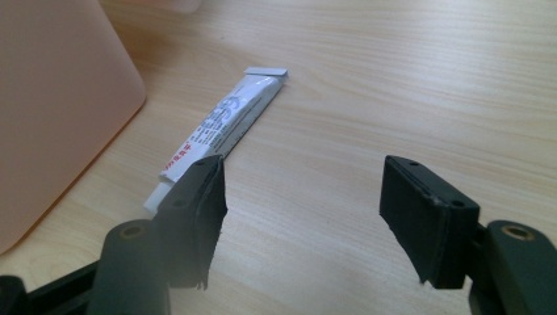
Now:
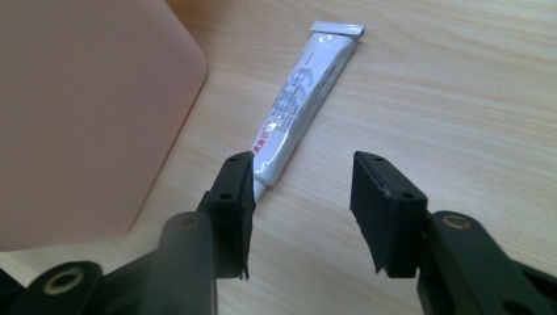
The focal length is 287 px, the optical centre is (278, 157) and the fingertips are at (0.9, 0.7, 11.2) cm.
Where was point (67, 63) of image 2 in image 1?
out of view
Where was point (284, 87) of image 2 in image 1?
[213, 110]
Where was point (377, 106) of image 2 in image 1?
[298, 133]
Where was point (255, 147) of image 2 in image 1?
[175, 157]
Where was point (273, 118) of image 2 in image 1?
[198, 133]
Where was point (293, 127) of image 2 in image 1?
[216, 140]
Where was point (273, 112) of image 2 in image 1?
[199, 128]
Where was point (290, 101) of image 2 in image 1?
[216, 120]
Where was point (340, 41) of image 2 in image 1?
[268, 80]
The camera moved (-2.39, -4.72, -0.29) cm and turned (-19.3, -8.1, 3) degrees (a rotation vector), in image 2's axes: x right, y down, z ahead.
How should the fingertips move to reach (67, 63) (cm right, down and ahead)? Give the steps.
Same point in image 1: out of view, so can't triangulate
Depth ≈ 11.8 cm
Right of the camera = (x - centre x) · depth / focal length = (67 - 278) · 11.8 / 287 = -8.7 cm
Down from the camera = (y - centre y) · depth / focal length = (63 - 157) · 11.8 / 287 = -3.9 cm
Offset = (right, down, depth) - fingertips = (-8.7, -3.9, 11.8) - (0.9, 0.7, 11.2) = (-9.6, -4.6, 0.6) cm
If I closed now, would that point be between the fingertips? no
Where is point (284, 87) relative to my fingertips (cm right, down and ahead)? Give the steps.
Same point in image 1: (213, 110)
Lens distortion: small
With the camera's turn undone = (213, 110) rotated by (19.3, 8.1, -3) degrees = (244, 6)
Parallax in y = 6 - 87 = -81 px
Pixels from centre = 6 - 157 = -151 px
Depth = (focal length · move down - pixels from centre · move ahead) / parallax = (287 · (-4.72) - (-151) · (-0.29)) / (-81) = (-1354.64 - 43.79) / (-81) = -1398.43 / (-81) = 17.3 cm
Right of the camera = (x - centre x) · depth / focal length = (284 - 278) · 17.3 / 287 = 0.4 cm
Down from the camera = (y - centre y) · depth / focal length = (87 - 157) · 17.3 / 287 = -4.2 cm
Offset = (right, down, depth) - fingertips = (0.4, -4.2, 17.3) - (0.9, 0.7, 11.2) = (-0.5, -4.9, 6.1) cm
If I closed now, would that point be between the fingertips? no
